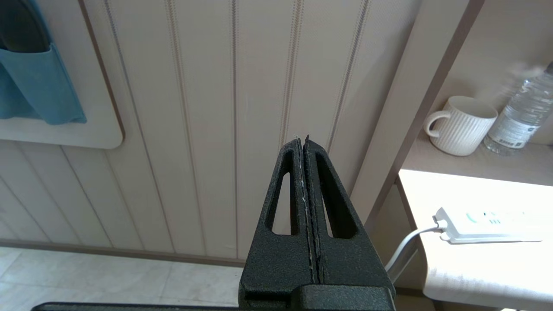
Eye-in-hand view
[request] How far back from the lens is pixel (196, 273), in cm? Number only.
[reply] 104.5
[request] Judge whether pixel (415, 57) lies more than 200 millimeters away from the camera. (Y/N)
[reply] Y
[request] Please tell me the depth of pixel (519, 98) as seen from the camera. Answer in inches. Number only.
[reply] 20.4
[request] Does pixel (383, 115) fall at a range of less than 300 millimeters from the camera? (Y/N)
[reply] N
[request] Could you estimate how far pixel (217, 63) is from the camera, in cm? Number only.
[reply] 58.5
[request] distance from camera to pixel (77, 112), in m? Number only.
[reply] 0.662
